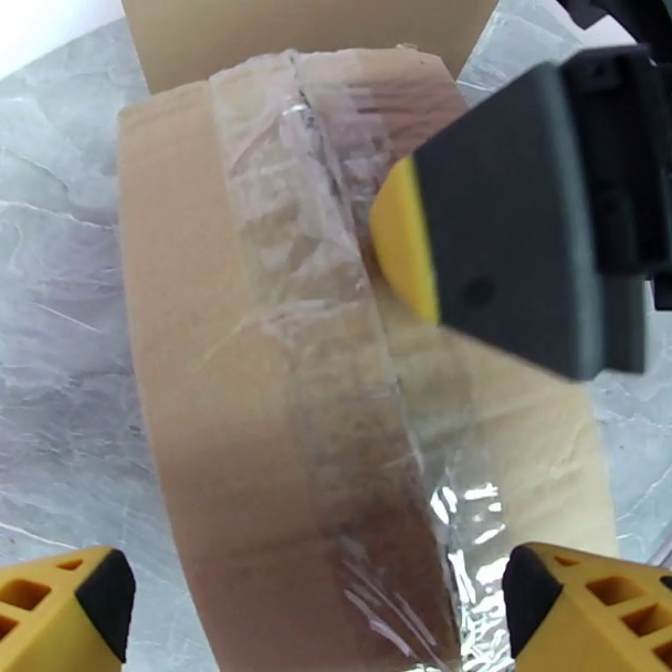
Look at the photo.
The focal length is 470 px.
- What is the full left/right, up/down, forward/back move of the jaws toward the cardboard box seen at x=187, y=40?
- Left by 9 centimeters, up by 15 centimeters, forward by 24 centimeters
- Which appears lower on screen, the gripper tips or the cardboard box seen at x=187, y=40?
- The gripper tips
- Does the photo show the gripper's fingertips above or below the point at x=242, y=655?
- Above
